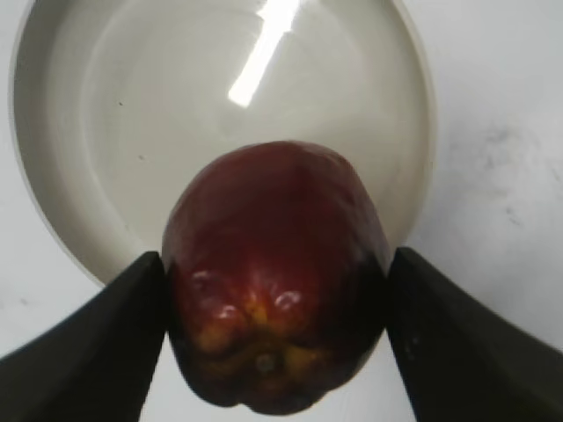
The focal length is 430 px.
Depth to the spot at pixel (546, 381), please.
2.6 inches.
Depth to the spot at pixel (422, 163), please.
8.3 inches.
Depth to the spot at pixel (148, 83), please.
9.1 inches.
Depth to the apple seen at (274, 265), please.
3.8 inches.
